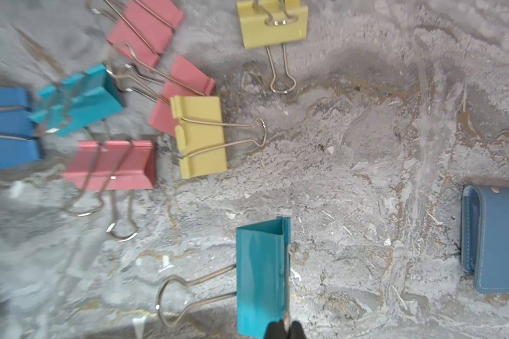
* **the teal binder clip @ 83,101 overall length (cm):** 6.3
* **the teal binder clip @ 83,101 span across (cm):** 3.9
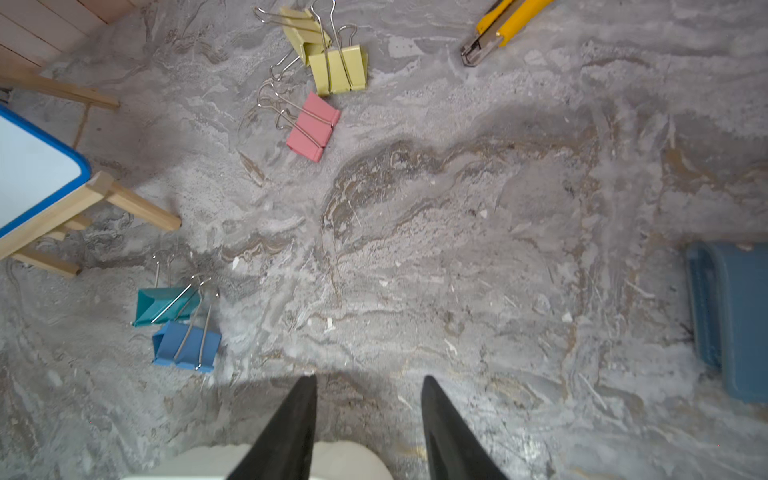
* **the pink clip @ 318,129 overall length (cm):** 5.1
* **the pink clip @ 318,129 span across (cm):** 3.2
